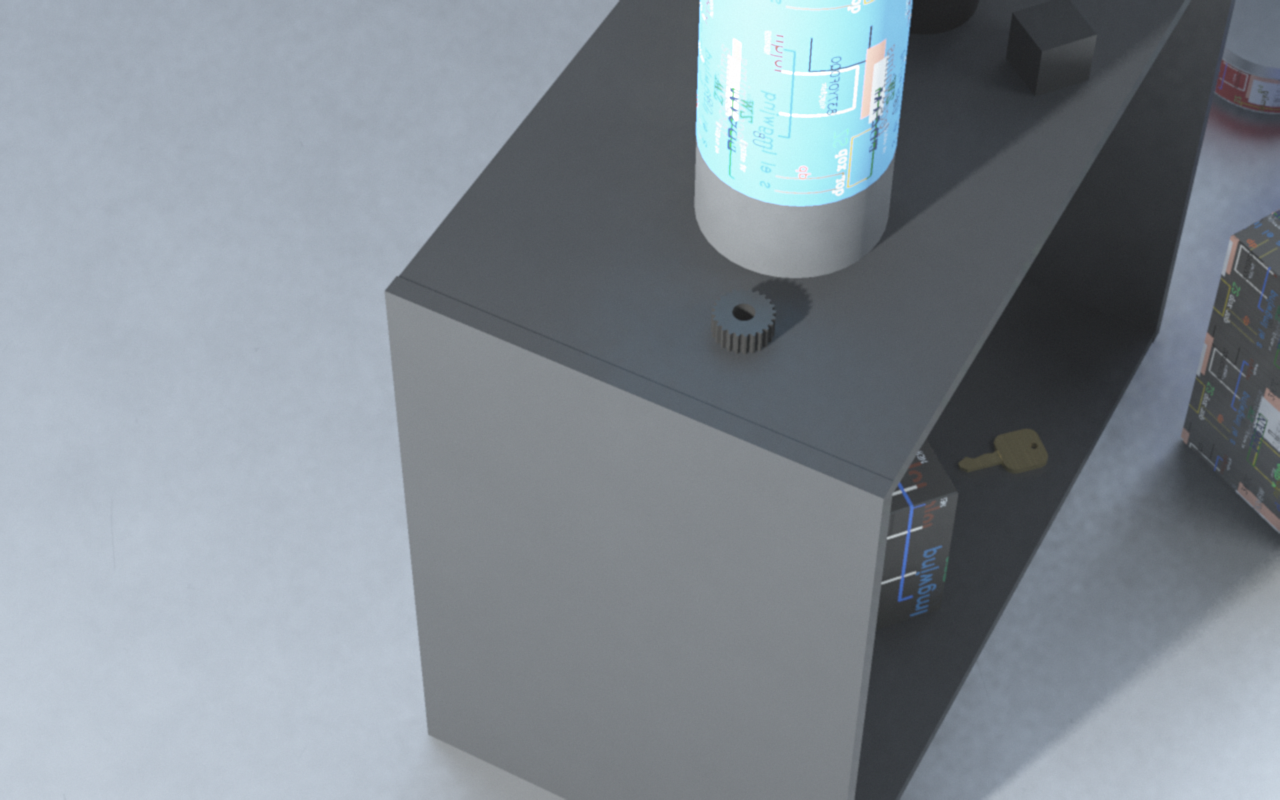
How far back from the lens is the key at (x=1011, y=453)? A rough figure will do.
5 feet.
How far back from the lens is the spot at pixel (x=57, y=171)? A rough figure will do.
5 feet.
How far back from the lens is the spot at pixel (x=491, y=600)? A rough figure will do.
4 feet.
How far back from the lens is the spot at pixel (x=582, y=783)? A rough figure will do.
4 feet.
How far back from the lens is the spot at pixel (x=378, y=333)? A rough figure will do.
5 feet.
